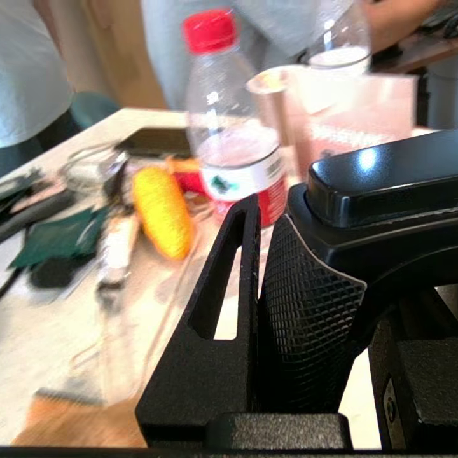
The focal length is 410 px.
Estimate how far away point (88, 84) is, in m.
2.037
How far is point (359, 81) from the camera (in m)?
0.266
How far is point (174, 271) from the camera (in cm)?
39.2
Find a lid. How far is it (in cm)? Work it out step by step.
Location: (209, 27)
Edge pixels: (186, 38), (235, 24)
Span in the image = sqrt((235 - 186)^2 + (38 - 24)^2) = 51 px
True span: about 3.3 cm
Distance from the camera = focal length * true span / span in the image = 410 * 3.3 / 51 = 26.5 cm
